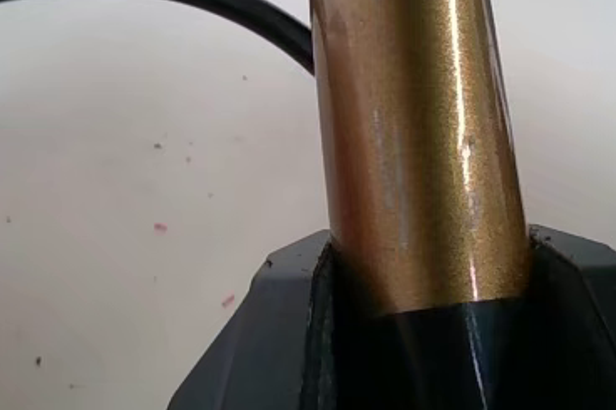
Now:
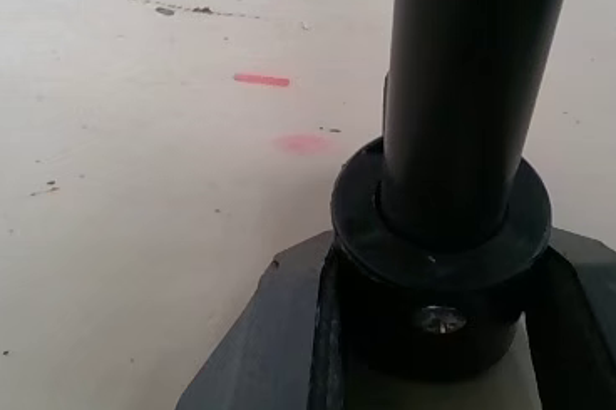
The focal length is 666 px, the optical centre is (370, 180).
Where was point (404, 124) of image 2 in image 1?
on the gripper
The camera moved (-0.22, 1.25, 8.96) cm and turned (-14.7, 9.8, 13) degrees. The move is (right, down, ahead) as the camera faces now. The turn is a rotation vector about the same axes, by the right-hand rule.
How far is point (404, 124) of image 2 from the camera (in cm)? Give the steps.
Same point in image 1: it moves with the camera, so can't triangulate
Estimated depth ≈ 7.1 cm
